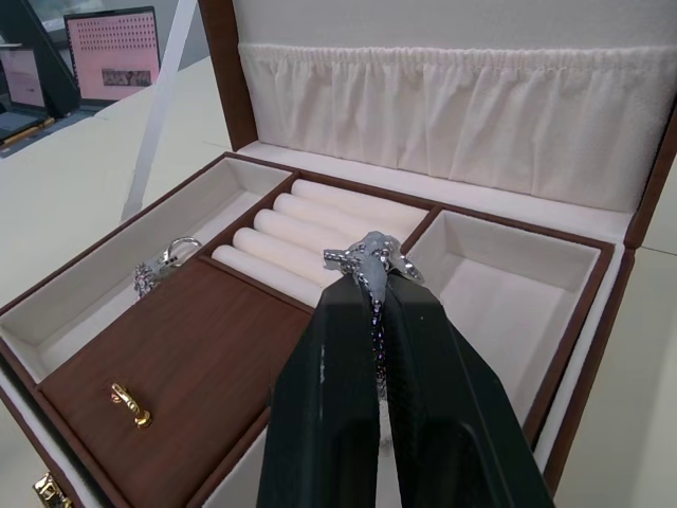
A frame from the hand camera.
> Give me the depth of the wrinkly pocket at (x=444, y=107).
18.5 centimeters.
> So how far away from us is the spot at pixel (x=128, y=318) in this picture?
16.7 centimeters.
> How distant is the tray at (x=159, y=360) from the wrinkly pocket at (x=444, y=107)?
15.7 centimeters.
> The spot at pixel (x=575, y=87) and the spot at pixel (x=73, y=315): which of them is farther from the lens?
The spot at pixel (x=73, y=315).
